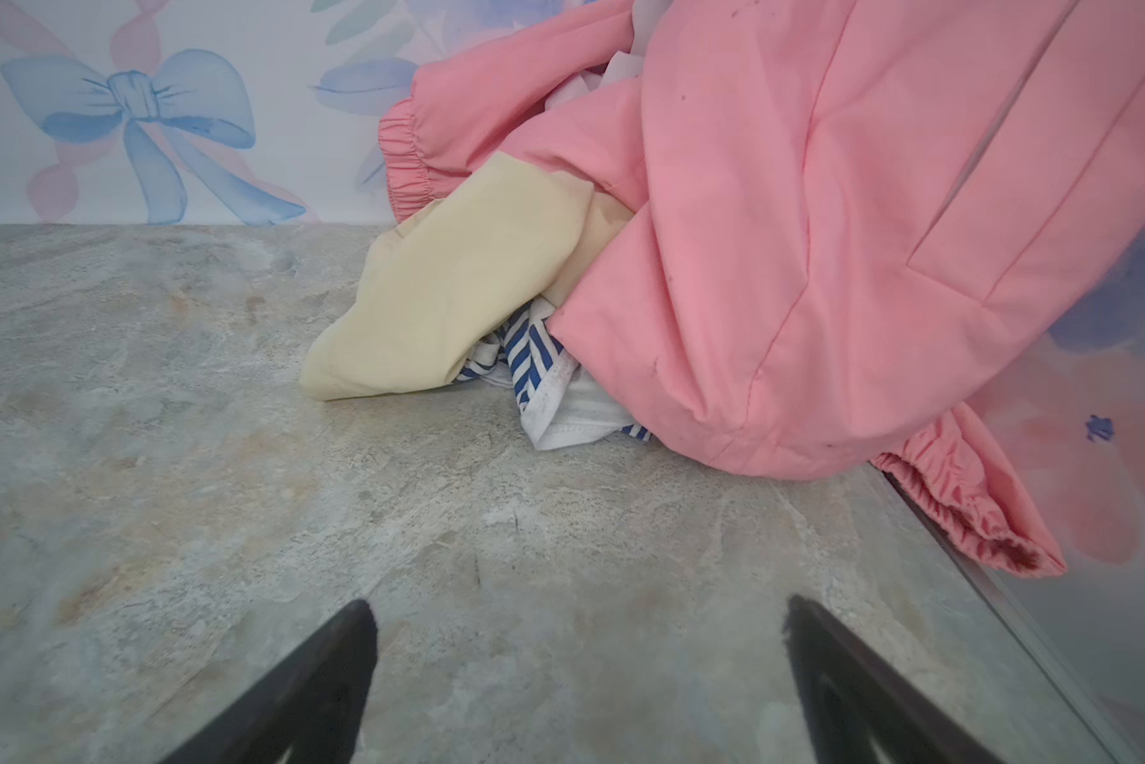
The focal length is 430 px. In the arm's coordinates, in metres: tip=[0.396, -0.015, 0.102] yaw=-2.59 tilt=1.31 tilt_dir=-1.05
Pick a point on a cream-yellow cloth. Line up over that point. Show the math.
Cream-yellow cloth: at (480, 250)
Going straight down, the gripper lands at: (554, 731)
Error right in the picture ≈ -0.047 m
Error up in the picture ≈ 0.149 m
Picture right, in the arm's axes = (cos(yaw), sin(yaw)) = (cos(-2.59), sin(-2.59)) = (-0.852, -0.524)
Picture up, in the arm's axes = (-sin(yaw), cos(yaw)) = (0.524, -0.852)
Move = error right × picture right + error up × picture up = -0.047 × (-0.852, -0.524) + 0.149 × (0.524, -0.852) = (0.118, -0.102) m
New position = tip + move = (0.396, -0.015) + (0.118, -0.102) = (0.514, -0.117) m
Length of the move = √(0.118² + (-0.102)²) = 0.156 m
Already lined up (within 0.02 m)? 0.156 ≥ 0.02, so no
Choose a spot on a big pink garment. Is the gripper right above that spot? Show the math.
Big pink garment: at (888, 167)
Going straight down, the gripper lands at: (554, 731)
Error right in the picture ≈ 0.123 m
Error up in the picture ≈ 0.152 m
Picture right, in the arm's axes = (cos(yaw), sin(yaw)) = (cos(-2.59), sin(-2.59)) = (-0.852, -0.524)
Picture up, in the arm's axes = (-sin(yaw), cos(yaw)) = (0.524, -0.852)
Move = error right × picture right + error up × picture up = 0.123 × (-0.852, -0.524) + 0.152 × (0.524, -0.852) = (-0.025, -0.194) m
New position = tip + move = (0.396, -0.015) + (-0.025, -0.194) = (0.371, -0.209) m
Length of the move = √((-0.025)² + (-0.194)²) = 0.196 m
Lined up (within 0.02 m)? 0.196 ≥ 0.02, so no
